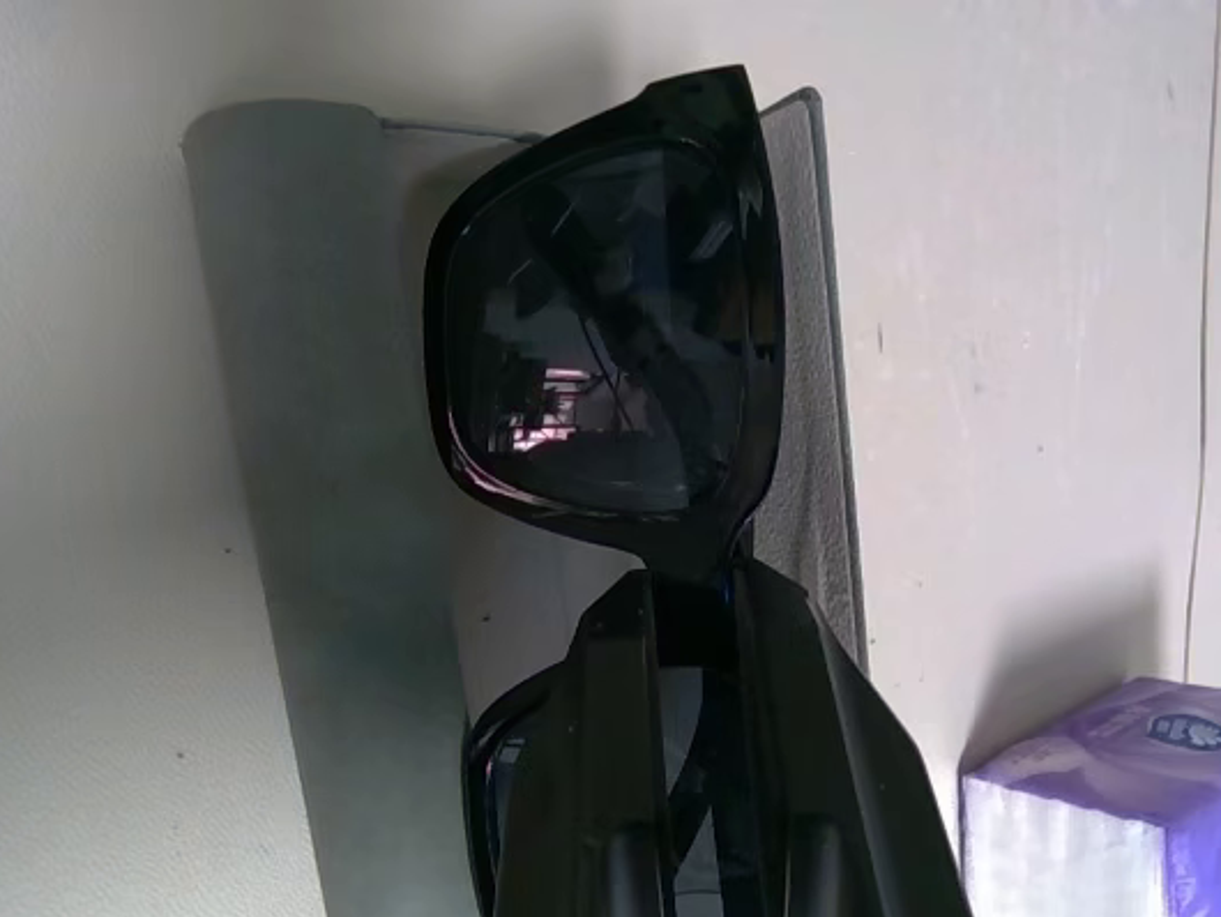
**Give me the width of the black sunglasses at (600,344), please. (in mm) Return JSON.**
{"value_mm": 48}

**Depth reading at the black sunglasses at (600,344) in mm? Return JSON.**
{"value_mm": 120}

